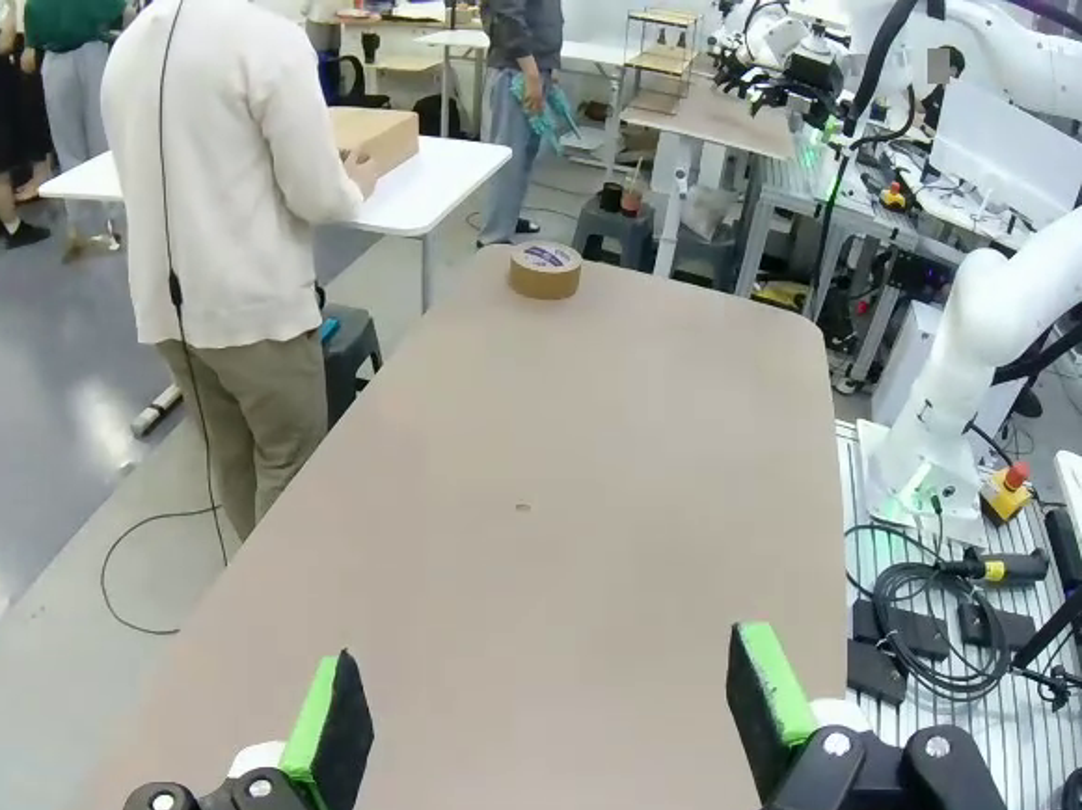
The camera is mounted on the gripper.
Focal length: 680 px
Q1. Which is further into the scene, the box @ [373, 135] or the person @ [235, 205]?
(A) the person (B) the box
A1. B

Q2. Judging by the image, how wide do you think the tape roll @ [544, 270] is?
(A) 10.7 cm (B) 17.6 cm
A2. A

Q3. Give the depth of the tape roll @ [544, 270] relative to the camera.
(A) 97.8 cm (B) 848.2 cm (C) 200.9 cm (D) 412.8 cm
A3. A

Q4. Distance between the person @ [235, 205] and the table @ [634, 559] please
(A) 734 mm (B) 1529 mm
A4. A

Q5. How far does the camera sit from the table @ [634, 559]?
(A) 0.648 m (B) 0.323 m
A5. A

